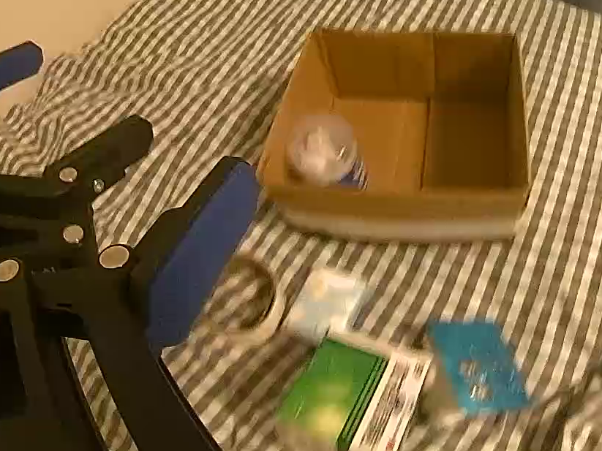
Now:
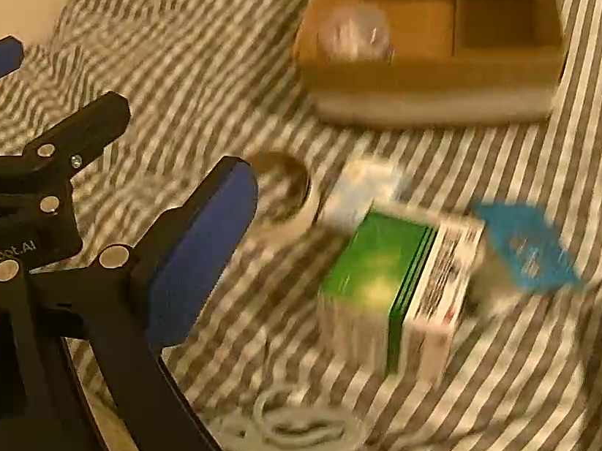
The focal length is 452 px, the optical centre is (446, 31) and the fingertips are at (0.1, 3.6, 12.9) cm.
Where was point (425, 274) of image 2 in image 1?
[373, 405]
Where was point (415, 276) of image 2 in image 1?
[364, 405]
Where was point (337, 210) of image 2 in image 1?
[300, 319]
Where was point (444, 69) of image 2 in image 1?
[404, 203]
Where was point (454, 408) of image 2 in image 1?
out of view
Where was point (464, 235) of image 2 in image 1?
[412, 368]
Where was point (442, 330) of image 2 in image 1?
out of view
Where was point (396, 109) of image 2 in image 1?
[361, 225]
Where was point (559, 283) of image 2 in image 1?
[505, 406]
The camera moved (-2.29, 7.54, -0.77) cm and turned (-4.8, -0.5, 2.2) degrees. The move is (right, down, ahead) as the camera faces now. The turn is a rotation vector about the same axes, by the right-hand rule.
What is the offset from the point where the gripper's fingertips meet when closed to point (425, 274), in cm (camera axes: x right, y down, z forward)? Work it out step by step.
Same point in image 1: (373, 405)
Lens distortion: too large to triangulate
Depth by eye ≈ 23.0 cm
Right of the camera ≈ -1.2 cm
Down from the camera ≈ 13.8 cm
Offset = (right, down, depth) - fingertips = (-1.2, 13.8, 23.0) - (0.1, 3.6, 12.9) = (-1.3, 10.2, 10.1) cm
If I closed now, would that point be between the fingertips? no
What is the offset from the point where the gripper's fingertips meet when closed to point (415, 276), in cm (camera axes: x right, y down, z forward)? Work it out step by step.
Same point in image 1: (364, 405)
Lens distortion: too large to triangulate
Depth by eye ≈ 22.8 cm
Right of the camera ≈ -1.7 cm
Down from the camera ≈ 13.8 cm
Offset = (right, down, depth) - fingertips = (-1.7, 13.8, 22.8) - (0.1, 3.6, 12.9) = (-1.8, 10.2, 9.9) cm
If I closed now, would that point be between the fingertips? no
